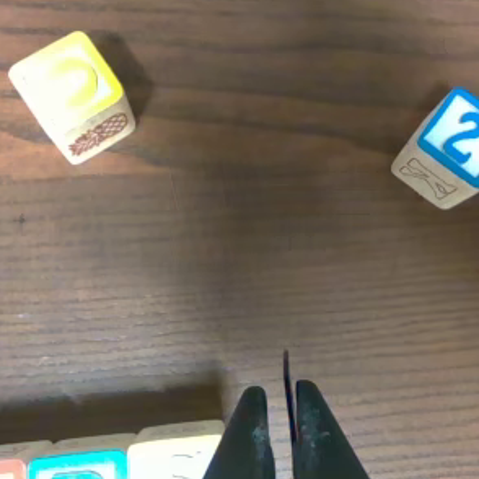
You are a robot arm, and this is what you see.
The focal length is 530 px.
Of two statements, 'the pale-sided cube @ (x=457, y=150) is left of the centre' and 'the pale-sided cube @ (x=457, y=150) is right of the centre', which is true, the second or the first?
the second
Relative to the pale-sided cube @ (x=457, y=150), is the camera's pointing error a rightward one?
no
